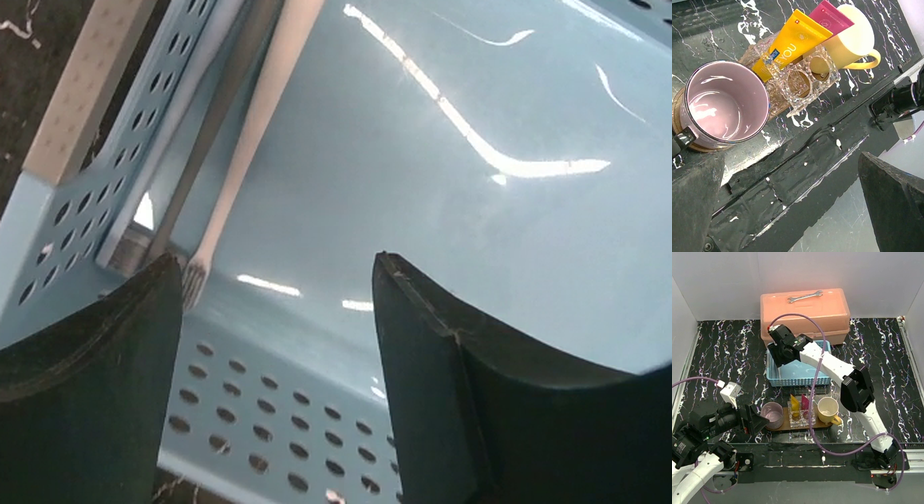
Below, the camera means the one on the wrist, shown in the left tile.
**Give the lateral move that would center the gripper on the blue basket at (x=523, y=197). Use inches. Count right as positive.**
4.0

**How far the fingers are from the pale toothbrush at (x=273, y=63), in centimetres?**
10.1

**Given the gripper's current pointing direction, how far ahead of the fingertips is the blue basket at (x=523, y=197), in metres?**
0.068

